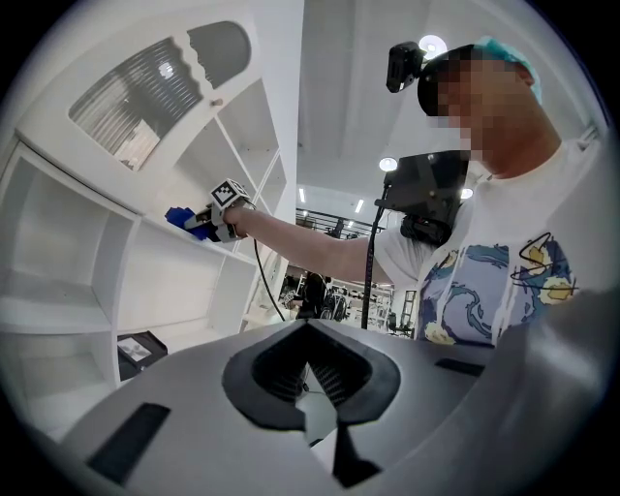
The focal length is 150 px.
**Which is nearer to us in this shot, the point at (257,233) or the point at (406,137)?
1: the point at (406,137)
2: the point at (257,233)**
2

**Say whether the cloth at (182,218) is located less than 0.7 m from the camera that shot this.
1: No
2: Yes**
2

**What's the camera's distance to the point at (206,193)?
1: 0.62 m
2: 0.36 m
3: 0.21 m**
1

